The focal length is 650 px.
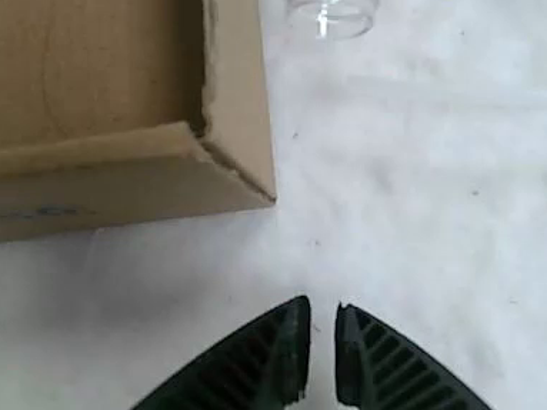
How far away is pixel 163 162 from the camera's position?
0.113 meters

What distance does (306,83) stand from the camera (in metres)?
0.170

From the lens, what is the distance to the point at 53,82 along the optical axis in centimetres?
17.3

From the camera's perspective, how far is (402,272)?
16.5 cm

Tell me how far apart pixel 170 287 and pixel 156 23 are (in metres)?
0.069

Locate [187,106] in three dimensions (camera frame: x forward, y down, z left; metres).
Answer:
(0.168, -0.025, 0.021)

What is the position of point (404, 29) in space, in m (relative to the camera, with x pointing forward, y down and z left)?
(0.168, -0.045, -0.034)

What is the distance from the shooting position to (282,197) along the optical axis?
6.80 inches

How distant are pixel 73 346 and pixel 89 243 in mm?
28

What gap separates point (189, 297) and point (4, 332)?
52mm

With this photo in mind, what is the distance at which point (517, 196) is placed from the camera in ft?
0.526

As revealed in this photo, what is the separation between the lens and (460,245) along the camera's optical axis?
162 millimetres

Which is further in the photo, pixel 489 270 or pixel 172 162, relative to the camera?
pixel 489 270

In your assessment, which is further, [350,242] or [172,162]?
[350,242]

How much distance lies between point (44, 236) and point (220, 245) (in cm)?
4.9

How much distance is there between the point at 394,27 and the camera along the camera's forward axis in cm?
16.8

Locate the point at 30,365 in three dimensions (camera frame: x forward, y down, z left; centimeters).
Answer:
(18.2, 4.4, 6.6)

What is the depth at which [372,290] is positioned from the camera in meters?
0.165

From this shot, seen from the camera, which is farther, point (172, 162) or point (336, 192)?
point (336, 192)

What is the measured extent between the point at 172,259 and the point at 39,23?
0.069 meters
